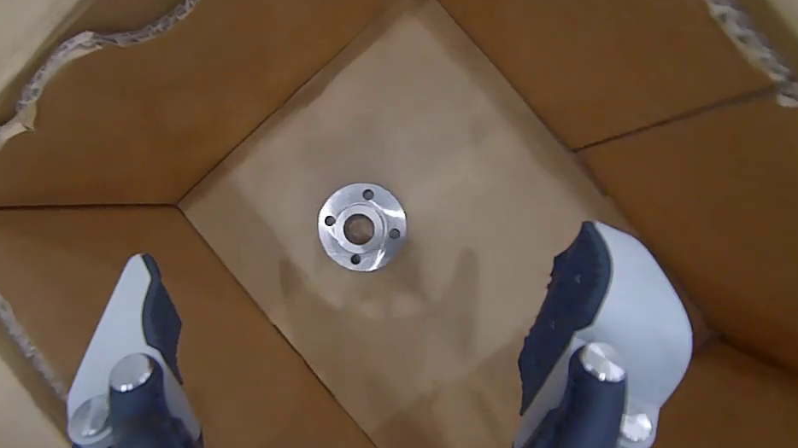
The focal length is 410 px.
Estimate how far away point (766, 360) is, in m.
0.198
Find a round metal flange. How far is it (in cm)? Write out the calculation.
Position in the image: (361, 223)
Edges: (318, 226), (406, 226)
Span in the image = 406 - 318 = 88 px
Actual span: about 5.5 cm
Depth = focal length * actual span / span in the image = 410 * 5.5 / 88 = 25.6 cm
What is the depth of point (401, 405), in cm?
26.9
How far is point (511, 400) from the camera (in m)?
0.259
